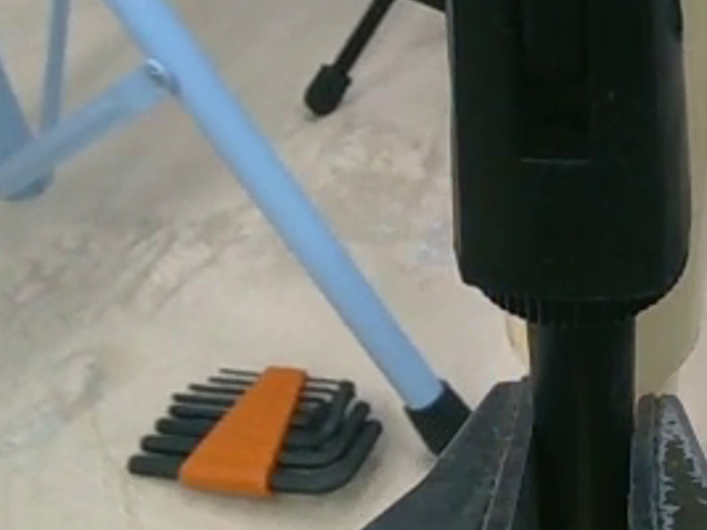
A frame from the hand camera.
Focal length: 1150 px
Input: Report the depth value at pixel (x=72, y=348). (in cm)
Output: 45.3 cm
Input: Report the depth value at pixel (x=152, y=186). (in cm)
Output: 50.9 cm
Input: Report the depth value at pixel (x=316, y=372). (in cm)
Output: 43.0 cm
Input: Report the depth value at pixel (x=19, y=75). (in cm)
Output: 57.1 cm
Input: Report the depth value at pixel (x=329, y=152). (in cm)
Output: 51.0 cm
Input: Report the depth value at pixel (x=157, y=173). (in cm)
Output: 51.3 cm
